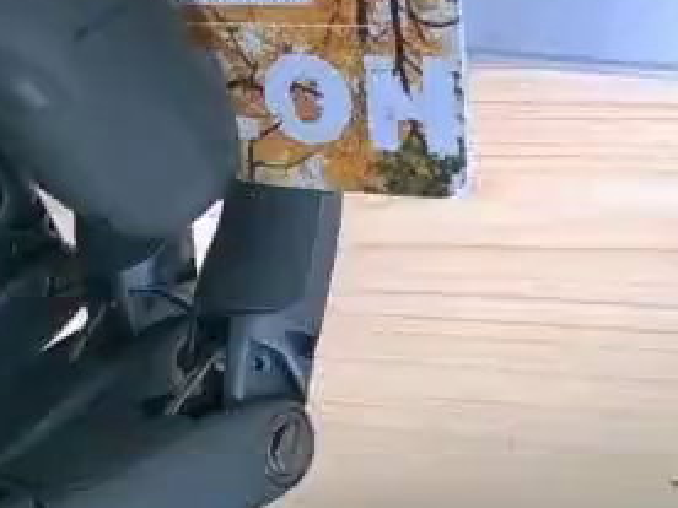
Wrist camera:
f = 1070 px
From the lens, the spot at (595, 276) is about 21.4 centimetres away.
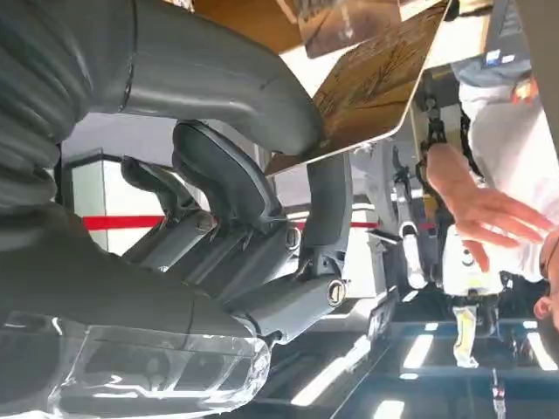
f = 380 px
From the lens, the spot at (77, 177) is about 303.1 centimetres away.
